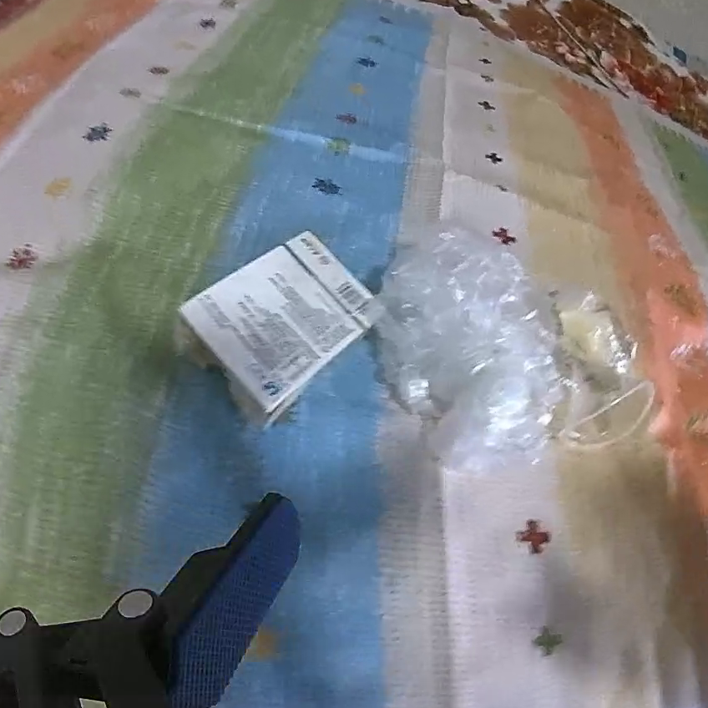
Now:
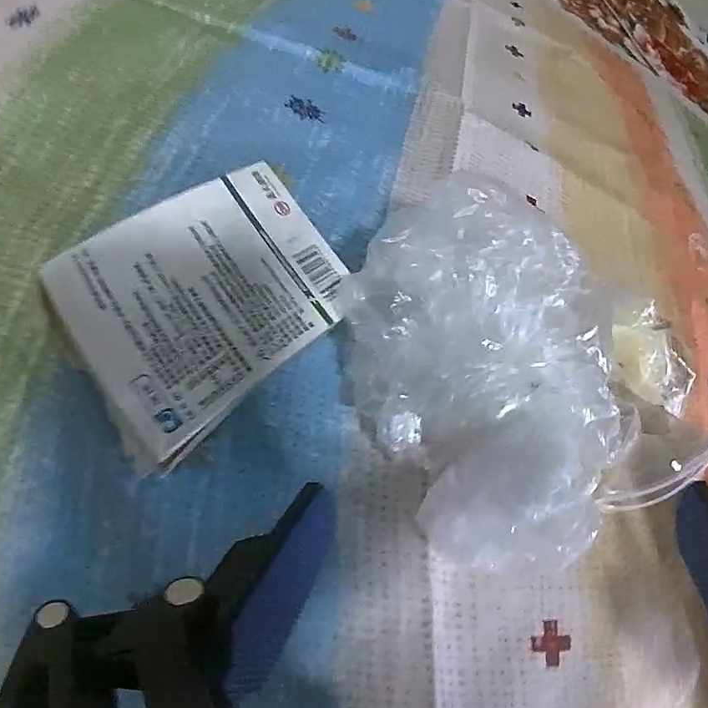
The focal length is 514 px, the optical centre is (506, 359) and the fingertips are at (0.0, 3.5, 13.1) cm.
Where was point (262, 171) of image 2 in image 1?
[308, 237]
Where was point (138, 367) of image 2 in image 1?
[250, 359]
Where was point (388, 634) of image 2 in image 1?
[413, 521]
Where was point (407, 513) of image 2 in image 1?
[422, 443]
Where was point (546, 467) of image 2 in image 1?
[505, 400]
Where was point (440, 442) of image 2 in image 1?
[440, 396]
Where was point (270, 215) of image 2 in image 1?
[318, 265]
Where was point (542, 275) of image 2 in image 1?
[498, 283]
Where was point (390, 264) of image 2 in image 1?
[397, 287]
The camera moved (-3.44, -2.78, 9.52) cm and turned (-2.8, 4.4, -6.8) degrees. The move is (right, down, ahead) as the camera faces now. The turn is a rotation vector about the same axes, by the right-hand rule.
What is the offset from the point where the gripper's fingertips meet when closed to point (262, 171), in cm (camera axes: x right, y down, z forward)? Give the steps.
Match in image 1: (308, 237)
Lens distortion: too large to triangulate
Estimated depth ≈ 16.7 cm
Right of the camera ≈ -9.1 cm
Down from the camera ≈ -7.0 cm
From the fingertips = (right, down, depth) − fingertips = (-9.1, -7.0, 16.7) − (0.0, 3.5, 13.1) = (-9.1, -10.5, 3.6) cm
Between the fingers? no
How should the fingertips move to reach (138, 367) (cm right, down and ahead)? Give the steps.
Match in image 1: (250, 359)
Lens distortion: too large to triangulate
Estimated depth ≈ 11.5 cm
Right of the camera ≈ -10.1 cm
Down from the camera ≈ 0.2 cm
From the fingertips = (right, down, depth) − fingertips = (-10.1, 0.2, 11.5) − (0.0, 3.5, 13.1) = (-10.1, -3.3, -1.6) cm
Between the fingers? no
